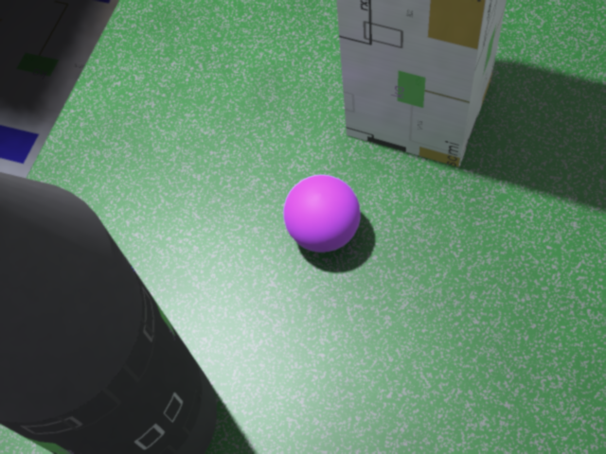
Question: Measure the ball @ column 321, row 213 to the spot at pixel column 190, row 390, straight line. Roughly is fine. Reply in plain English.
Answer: Taking depth into account, the ball @ column 321, row 213 and the spot at pixel column 190, row 390 are 12 centimetres apart.

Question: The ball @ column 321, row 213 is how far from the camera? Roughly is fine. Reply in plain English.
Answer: From the viewpoint of this photo, the ball @ column 321, row 213 is 43 centimetres away.

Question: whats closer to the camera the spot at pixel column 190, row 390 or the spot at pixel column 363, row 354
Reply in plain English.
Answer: Between the spot at pixel column 190, row 390 and the spot at pixel column 363, row 354, the one that comes first in depth is the spot at pixel column 190, row 390.

